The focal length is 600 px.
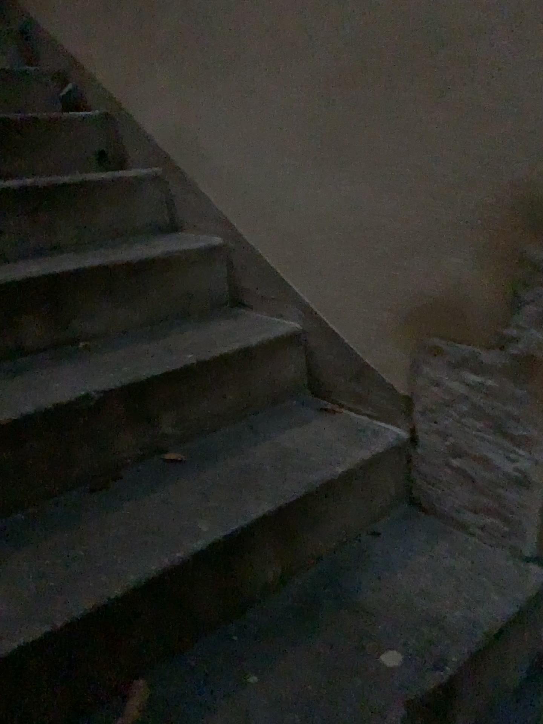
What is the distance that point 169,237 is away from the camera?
5.44 ft

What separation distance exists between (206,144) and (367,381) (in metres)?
0.79

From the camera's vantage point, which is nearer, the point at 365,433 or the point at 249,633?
the point at 249,633

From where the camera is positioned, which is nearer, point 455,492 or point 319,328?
point 455,492

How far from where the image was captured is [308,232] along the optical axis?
1359 mm

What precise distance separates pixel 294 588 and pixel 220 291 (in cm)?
84

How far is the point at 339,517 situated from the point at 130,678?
1.57 ft

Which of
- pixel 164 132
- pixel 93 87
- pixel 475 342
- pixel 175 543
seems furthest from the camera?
pixel 93 87

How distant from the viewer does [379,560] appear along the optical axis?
3.80 feet

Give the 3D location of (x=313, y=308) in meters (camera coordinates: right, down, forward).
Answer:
(0.10, -0.11, 1.41)

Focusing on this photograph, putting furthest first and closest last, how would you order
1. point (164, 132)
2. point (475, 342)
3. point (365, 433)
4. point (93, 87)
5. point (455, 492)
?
point (93, 87) → point (164, 132) → point (365, 433) → point (455, 492) → point (475, 342)

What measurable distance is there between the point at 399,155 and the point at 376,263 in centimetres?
22

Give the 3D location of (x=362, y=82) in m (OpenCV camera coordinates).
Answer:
(0.18, -0.52, 1.14)

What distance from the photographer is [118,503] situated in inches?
42.8

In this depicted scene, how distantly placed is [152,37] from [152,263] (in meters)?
0.68

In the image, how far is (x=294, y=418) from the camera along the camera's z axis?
1382 mm

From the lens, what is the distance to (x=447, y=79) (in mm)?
1003

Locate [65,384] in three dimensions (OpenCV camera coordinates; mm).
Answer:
(-400, 60, 1164)

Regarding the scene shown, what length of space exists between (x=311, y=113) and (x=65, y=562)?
990 mm

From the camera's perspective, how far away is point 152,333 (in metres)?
1.50

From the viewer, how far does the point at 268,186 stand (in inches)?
56.5

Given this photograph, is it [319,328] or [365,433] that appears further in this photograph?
[319,328]

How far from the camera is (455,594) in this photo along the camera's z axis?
106cm
